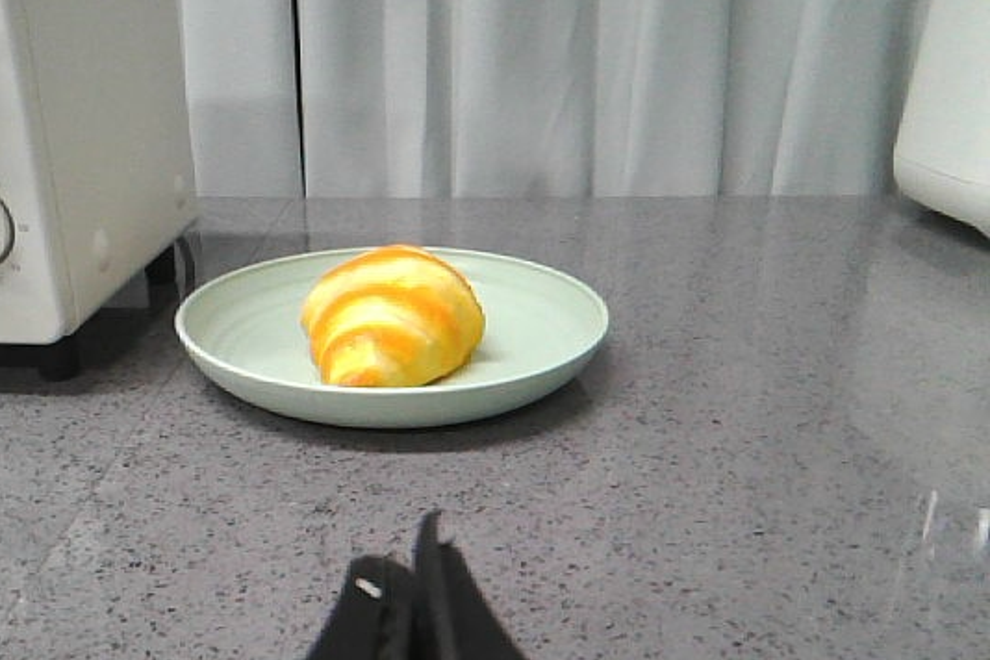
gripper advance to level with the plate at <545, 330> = 0.327 metres
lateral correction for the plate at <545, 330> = right
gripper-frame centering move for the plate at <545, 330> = right 0.070 metres, then down 0.066 metres
